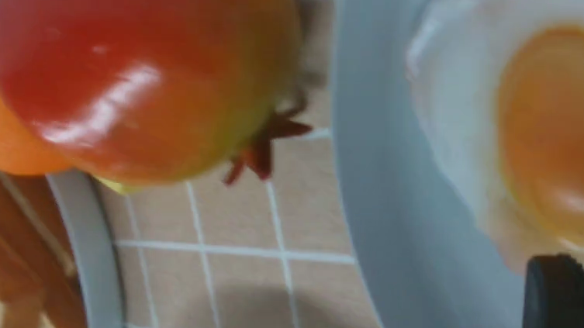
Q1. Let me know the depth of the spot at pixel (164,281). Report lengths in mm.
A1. Approx. 308 millimetres.

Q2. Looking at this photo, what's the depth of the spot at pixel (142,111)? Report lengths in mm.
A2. Approx. 170 millimetres.

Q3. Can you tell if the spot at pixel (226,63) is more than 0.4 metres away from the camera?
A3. No.

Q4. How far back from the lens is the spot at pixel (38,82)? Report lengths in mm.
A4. Approx. 172 millimetres.

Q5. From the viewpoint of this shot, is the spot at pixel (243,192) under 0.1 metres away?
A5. No.

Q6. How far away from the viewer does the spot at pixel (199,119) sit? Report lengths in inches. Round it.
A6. Approx. 7 inches.

